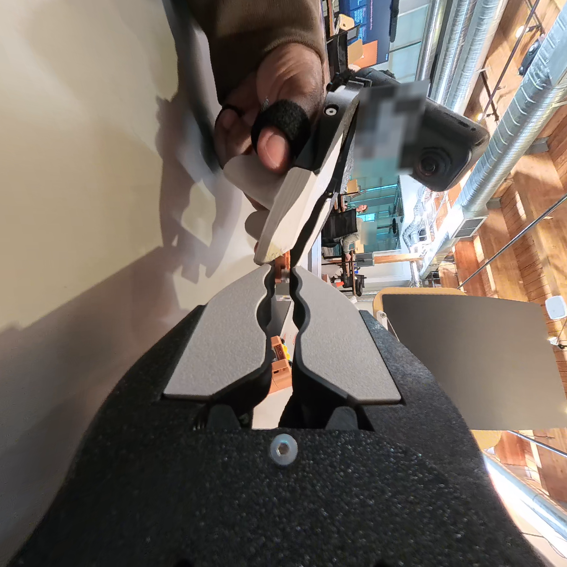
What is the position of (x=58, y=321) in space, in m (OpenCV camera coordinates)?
(-0.089, 0.015, 0.094)

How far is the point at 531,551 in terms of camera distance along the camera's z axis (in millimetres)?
42

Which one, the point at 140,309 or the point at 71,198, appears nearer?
the point at 71,198

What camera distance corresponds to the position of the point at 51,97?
3.82 inches

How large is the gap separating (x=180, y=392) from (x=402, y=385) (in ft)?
0.20

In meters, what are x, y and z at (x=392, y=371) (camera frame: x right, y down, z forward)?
(0.033, 0.027, 0.072)

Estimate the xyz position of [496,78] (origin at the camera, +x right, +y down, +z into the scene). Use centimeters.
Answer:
(336.5, -323.9, 375.2)

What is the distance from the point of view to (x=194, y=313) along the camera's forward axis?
0.09 metres

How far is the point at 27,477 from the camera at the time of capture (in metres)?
0.08

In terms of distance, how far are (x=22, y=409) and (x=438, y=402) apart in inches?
5.29

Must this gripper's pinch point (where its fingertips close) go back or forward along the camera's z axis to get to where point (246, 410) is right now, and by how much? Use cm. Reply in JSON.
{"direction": "back", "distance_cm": 7.0}

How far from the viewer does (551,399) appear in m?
0.54

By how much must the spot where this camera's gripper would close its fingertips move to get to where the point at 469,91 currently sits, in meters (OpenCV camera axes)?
(3.261, -3.367, 4.028)

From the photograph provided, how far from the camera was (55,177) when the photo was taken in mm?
97

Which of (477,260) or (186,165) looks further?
(477,260)

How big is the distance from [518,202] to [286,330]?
17.033 ft

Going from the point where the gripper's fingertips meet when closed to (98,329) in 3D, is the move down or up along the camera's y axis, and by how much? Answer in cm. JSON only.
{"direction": "down", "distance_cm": 2.9}

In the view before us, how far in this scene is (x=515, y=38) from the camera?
3.39 m

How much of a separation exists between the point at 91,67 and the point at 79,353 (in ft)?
0.44

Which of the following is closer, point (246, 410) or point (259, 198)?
point (246, 410)

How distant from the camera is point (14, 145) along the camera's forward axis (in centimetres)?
8.6

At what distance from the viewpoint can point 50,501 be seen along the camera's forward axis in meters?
0.09

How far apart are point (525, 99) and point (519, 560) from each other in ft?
12.26

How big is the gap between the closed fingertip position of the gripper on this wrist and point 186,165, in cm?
10.9

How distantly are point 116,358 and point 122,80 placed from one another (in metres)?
0.15

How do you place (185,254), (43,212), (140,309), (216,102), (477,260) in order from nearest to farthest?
(43,212) < (140,309) < (185,254) < (216,102) < (477,260)

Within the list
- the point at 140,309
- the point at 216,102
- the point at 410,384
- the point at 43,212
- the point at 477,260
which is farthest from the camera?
the point at 477,260
